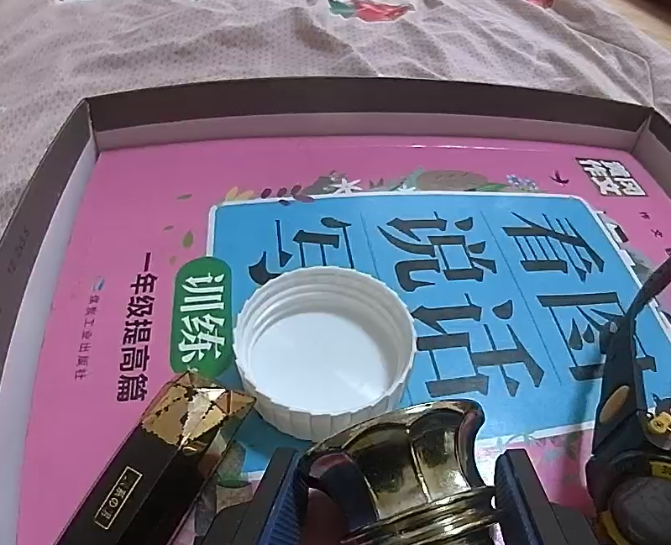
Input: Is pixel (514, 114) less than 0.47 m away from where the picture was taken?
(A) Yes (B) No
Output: A
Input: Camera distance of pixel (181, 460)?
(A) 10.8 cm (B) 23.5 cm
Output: A
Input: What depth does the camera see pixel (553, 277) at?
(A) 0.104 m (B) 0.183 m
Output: B
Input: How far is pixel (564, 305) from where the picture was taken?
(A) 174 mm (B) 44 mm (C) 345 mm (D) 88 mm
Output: A
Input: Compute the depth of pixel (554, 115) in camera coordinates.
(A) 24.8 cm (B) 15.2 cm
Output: A
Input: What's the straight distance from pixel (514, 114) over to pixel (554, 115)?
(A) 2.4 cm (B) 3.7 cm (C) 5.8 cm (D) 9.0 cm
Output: A
